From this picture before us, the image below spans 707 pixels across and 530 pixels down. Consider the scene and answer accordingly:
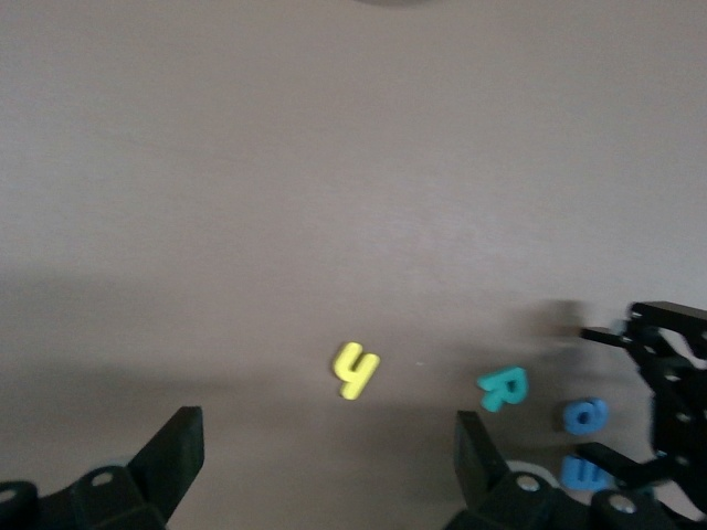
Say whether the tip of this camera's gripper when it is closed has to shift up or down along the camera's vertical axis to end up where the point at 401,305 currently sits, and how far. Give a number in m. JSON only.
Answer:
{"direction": "up", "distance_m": 0.038}

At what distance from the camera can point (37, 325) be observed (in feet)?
0.778

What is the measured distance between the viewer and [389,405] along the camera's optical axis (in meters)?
0.294

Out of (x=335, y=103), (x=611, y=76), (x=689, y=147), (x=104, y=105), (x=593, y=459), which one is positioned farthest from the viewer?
(x=689, y=147)

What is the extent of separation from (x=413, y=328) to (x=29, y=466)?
240 millimetres

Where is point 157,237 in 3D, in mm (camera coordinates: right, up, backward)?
(-118, 19, -253)

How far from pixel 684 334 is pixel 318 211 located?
23.8cm

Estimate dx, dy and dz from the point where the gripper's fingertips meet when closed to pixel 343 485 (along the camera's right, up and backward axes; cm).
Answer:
(0.1, -8.2, -12.2)

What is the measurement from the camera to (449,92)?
30.1 centimetres

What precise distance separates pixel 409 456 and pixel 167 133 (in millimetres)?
263

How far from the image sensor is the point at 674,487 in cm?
36.0

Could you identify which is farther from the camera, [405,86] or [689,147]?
[689,147]

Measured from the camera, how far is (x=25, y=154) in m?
0.234

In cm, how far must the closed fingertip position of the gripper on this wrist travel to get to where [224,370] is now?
12.3

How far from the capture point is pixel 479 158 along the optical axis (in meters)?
0.309

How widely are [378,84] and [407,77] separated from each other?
0.022 meters

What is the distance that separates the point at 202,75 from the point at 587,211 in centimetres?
29.3

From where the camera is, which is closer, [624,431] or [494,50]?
[494,50]

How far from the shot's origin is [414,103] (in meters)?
0.295

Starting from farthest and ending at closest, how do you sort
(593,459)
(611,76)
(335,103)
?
(611,76)
(593,459)
(335,103)

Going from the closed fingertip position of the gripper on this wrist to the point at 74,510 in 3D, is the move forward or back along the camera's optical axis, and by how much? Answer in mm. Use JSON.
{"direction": "back", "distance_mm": 67}

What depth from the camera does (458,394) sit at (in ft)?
1.008

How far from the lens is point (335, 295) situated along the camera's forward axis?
0.282 m

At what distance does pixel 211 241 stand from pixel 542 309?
0.244m

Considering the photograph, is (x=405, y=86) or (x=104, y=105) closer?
(x=104, y=105)

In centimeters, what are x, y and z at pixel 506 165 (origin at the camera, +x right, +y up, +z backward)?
(11.0, 7.7, -31.4)

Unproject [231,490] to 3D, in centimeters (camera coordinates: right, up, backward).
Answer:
(-7.9, -13.9, -26.6)
